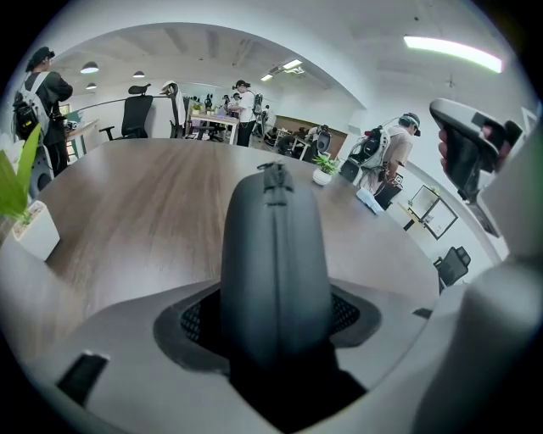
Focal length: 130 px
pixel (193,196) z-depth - 18.7 centimeters.
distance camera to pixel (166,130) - 134.5 centimeters.
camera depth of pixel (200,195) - 19.5 centimeters.
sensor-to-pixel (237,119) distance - 199.6 centimeters.
